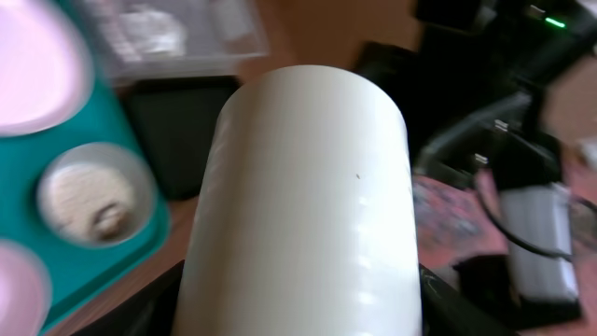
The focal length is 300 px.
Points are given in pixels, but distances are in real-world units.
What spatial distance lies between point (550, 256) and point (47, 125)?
22.77 inches

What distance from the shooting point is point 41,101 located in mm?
348

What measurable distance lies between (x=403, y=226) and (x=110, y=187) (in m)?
0.413

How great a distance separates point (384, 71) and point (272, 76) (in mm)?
135

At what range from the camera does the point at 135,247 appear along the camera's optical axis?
1.348 ft

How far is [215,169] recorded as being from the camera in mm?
82

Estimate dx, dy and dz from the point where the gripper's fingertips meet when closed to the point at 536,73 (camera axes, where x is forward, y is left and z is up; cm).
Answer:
(14.0, -18.7, 10.8)

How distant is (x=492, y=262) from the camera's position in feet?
1.368

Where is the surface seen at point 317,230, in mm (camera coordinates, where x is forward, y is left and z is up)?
(65, -4, -13)

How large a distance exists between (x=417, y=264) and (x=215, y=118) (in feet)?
1.860

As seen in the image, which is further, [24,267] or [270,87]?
[24,267]

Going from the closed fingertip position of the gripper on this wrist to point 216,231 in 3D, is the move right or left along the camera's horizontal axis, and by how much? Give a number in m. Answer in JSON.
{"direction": "left", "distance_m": 0.018}

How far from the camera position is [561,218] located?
0.995 ft

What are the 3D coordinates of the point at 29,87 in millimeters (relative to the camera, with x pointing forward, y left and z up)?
(341, 307, 92)

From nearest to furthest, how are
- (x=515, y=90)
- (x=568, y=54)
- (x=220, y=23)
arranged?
(x=515, y=90) < (x=568, y=54) < (x=220, y=23)

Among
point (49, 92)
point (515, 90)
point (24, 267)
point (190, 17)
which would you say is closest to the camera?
point (515, 90)

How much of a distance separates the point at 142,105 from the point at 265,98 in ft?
1.485

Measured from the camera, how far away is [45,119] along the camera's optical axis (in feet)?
1.128

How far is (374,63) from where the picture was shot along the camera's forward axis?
0.193 meters

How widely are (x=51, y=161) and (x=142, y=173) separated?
0.314 ft

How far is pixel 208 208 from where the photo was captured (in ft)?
0.251

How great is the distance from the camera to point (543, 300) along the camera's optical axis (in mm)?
350

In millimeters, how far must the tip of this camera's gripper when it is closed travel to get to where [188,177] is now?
456

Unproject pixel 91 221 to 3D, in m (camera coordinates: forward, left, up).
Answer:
(0.353, 0.244, -0.062)

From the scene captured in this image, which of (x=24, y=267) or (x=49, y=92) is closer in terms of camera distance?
(x=24, y=267)

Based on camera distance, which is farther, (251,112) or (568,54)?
(568,54)

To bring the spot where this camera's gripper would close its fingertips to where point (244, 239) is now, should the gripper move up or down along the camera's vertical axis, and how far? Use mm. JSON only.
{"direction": "up", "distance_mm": 18}
